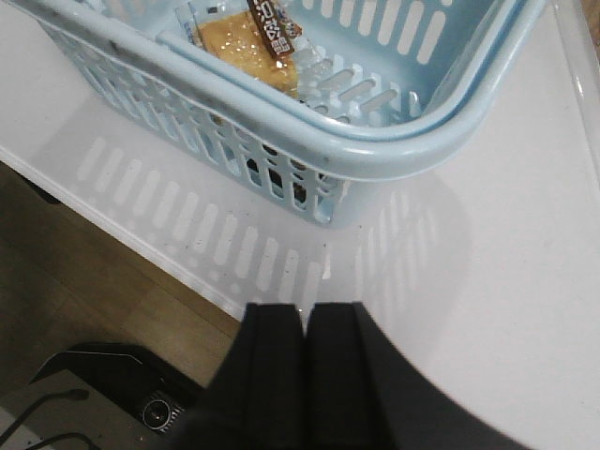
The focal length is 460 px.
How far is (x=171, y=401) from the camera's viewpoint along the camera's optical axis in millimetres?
991

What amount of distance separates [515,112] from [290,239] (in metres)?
0.23

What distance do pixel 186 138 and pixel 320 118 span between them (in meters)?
0.19

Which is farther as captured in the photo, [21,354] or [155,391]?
[21,354]

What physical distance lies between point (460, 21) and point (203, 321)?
96.3 cm

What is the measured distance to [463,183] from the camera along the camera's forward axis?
0.39 metres

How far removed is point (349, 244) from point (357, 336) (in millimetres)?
271

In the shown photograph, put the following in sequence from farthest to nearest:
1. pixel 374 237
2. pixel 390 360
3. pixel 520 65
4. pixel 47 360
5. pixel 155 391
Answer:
pixel 47 360, pixel 155 391, pixel 520 65, pixel 374 237, pixel 390 360

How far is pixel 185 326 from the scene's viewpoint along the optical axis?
1.14m

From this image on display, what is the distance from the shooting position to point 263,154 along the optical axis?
281mm

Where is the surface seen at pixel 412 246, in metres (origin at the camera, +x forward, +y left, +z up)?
(0.370, -0.092, -0.026)

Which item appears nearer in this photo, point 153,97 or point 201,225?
point 153,97

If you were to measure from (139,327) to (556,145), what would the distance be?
1014 millimetres

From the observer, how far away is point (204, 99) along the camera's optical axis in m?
0.20

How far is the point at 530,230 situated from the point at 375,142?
0.818ft

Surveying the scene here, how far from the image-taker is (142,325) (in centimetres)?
114.1

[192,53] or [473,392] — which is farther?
[473,392]

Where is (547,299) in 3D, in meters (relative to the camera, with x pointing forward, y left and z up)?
(0.356, -0.192, -0.065)

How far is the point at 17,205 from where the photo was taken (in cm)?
125.1

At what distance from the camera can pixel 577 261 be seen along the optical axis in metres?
0.37

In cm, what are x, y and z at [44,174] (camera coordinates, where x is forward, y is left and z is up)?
(38.6, 20.9, 3.3)

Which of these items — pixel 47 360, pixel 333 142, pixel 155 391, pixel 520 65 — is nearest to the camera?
pixel 333 142

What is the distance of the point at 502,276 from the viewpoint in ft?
1.19
